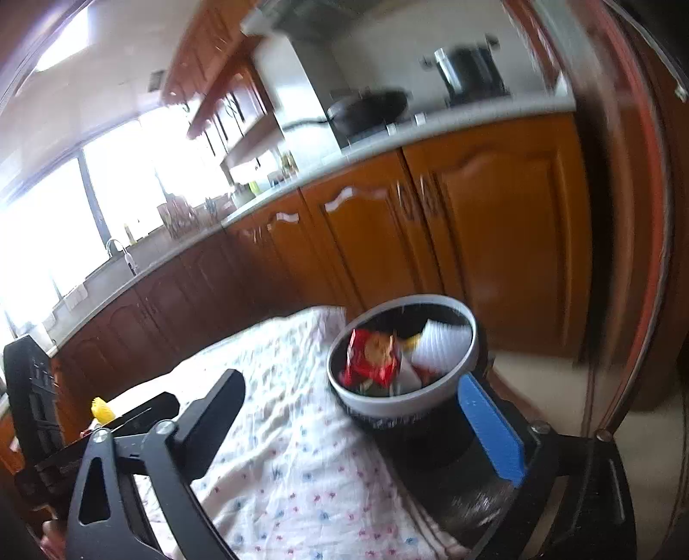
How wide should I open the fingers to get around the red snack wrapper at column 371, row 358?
6.3 centimeters
